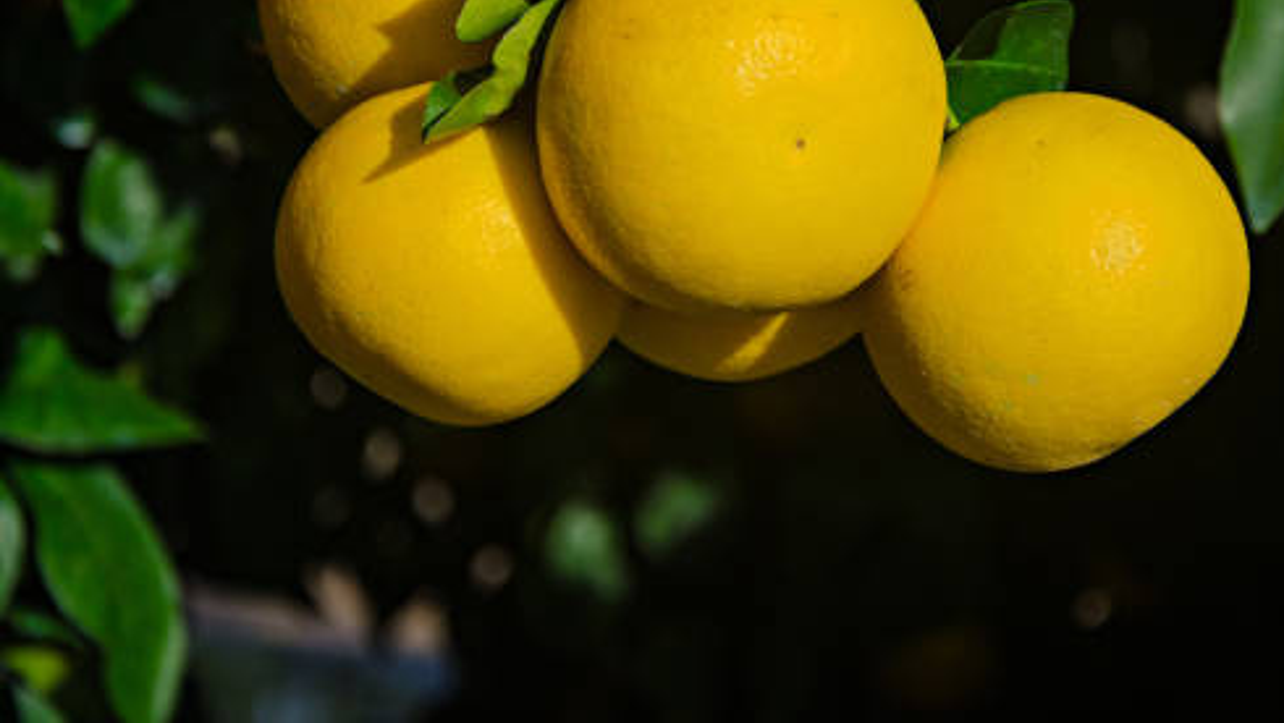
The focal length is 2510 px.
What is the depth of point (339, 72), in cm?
66.8
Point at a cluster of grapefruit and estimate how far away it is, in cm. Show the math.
Pixel: (737, 197)
Edges: (289, 95), (1240, 284)
Size in pixels = √((1240 - 289)² + (284 - 95)²) = 970 px
Actual size ≈ 24.5 cm
Distance = focal length · actual size / size in pixels = 2510 · 24.5 / 970 = 63.4 cm
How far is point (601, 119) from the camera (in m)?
0.595
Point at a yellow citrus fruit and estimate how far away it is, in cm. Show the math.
Pixel: (740, 113)
Edges: (562, 218), (918, 9)
Size in pixels = √((918 - 562)² + (218 - 9)²) = 413 px
Actual size ≈ 9.8 cm
Distance = focal length · actual size / size in pixels = 2510 · 9.8 / 413 = 59.6 cm
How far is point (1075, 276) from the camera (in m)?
0.630
